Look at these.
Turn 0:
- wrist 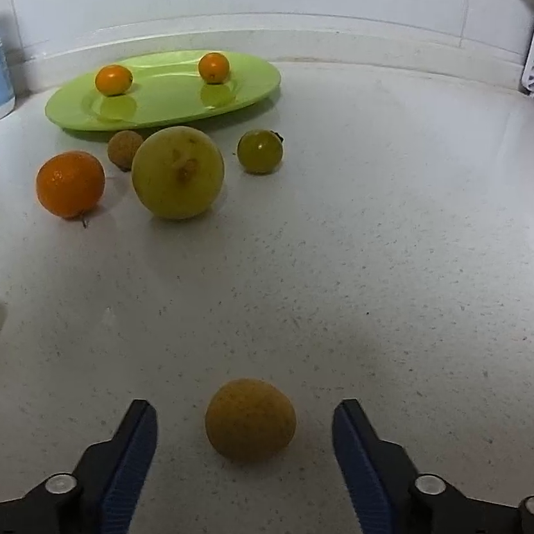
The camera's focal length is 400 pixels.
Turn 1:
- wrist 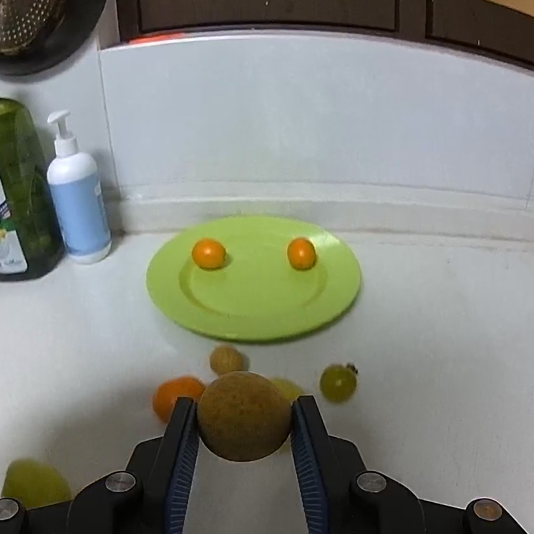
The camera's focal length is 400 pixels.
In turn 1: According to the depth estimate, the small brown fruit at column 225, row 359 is 304 mm from the camera.
